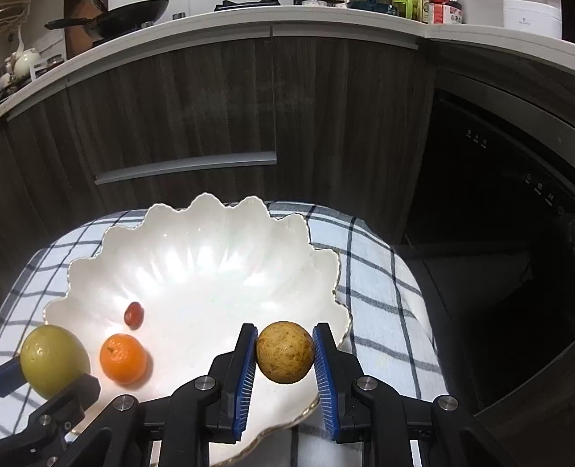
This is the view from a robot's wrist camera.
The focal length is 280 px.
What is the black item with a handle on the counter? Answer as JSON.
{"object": "frying pan"}
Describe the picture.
Robot grippers work over a large white scalloped bowl holding a few fruits, set on a checked cloth in a kitchen.
Pick the nearer of the spot at pixel x=187, y=32 and the speckled yellow-brown fruit at x=285, y=351. Answer in a sentence.
Of the spot at pixel x=187, y=32 and the speckled yellow-brown fruit at x=285, y=351, the shallower in depth is the speckled yellow-brown fruit at x=285, y=351.
how far is the mandarin at x=122, y=358 from the speckled yellow-brown fruit at x=285, y=351 in real life
No need to be exact. Reply in plain English.
Straight-line distance, the speckled yellow-brown fruit at x=285, y=351 to the mandarin at x=122, y=358: 169 mm.
I want to know how far the spot at pixel x=469, y=172 is from the camera. No need to be exact. Answer in a sentence.
The spot at pixel x=469, y=172 appears at a camera distance of 473 mm.
Please identify which of the spot at pixel x=49, y=284 and the mandarin at x=122, y=358 is nearest the camera. Answer in a sentence.
When the spot at pixel x=49, y=284 and the mandarin at x=122, y=358 are compared by distance to the camera, the closer is the mandarin at x=122, y=358.
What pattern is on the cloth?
Dark checked lines on white
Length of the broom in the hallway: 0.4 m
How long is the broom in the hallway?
0.4 m
